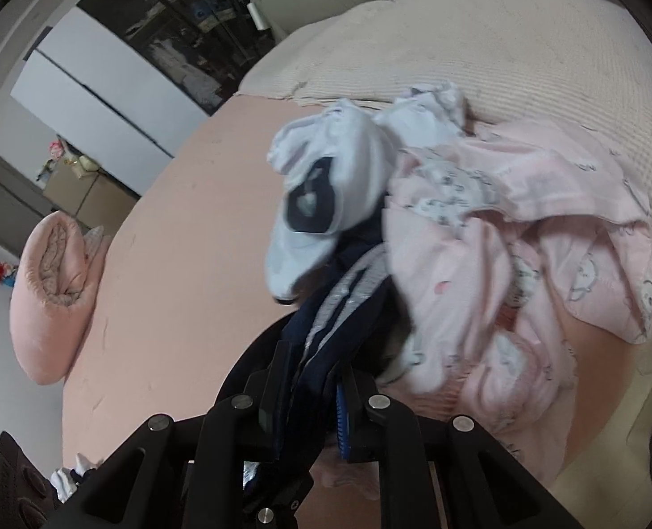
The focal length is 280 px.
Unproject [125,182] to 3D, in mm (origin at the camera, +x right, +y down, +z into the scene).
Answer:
(-1533, -661, 1675)

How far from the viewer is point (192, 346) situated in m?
0.241

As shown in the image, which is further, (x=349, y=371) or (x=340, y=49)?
(x=340, y=49)

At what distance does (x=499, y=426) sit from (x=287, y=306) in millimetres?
156

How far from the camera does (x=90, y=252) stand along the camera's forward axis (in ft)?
2.749

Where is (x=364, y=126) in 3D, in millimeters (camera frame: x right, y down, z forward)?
(29, -101, 185)

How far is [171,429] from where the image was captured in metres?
0.061

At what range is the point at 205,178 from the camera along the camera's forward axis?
456 millimetres

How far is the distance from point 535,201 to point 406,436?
122 mm

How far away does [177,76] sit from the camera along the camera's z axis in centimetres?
135.9

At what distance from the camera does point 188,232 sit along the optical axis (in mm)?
375

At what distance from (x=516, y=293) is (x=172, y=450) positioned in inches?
6.15

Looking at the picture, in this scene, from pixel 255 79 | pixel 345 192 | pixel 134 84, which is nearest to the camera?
pixel 345 192

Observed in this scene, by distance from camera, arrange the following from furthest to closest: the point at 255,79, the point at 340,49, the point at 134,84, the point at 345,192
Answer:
the point at 134,84 > the point at 255,79 > the point at 340,49 > the point at 345,192

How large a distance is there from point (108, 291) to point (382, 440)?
832 millimetres

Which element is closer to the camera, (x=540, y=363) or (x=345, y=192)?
(x=540, y=363)

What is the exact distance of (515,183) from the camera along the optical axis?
113 mm

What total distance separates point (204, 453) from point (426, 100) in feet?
0.925

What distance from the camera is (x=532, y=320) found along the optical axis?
108 mm

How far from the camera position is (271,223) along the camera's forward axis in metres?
0.257

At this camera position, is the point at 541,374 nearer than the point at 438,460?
No

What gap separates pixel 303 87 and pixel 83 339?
0.993m

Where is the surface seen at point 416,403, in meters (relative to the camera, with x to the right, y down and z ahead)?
(0.039, 0.058, 0.103)
